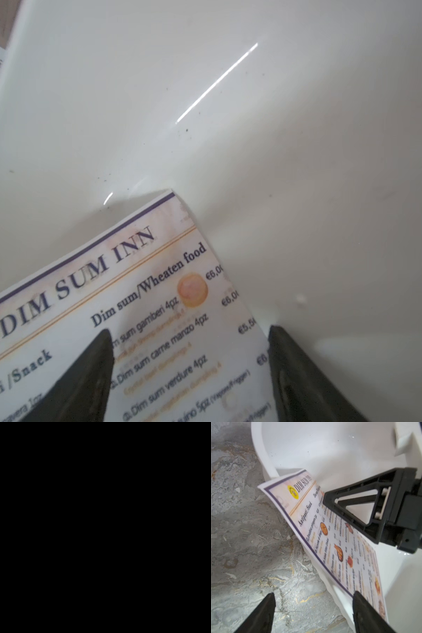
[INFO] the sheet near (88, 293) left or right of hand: left
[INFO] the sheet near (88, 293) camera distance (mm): 111
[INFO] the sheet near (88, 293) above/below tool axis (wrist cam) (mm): up by 5
